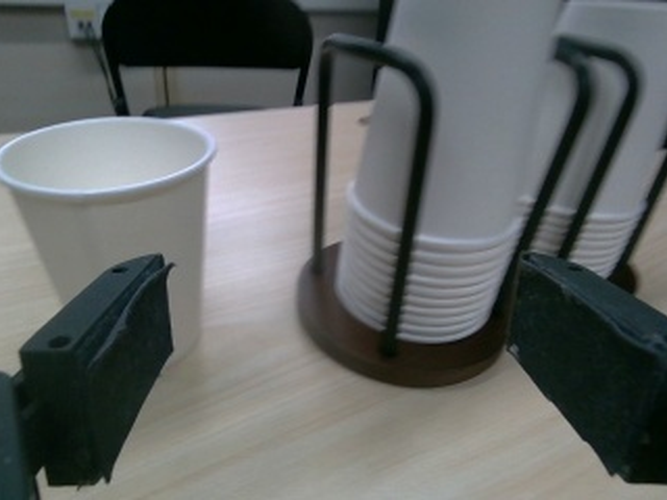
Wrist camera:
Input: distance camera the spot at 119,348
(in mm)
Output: 71
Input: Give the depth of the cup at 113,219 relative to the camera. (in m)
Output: 0.140
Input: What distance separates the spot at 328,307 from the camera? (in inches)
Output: 8.6
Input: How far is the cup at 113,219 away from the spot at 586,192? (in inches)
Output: 7.8
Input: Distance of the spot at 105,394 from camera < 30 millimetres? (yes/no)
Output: no
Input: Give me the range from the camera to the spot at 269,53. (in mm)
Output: 975
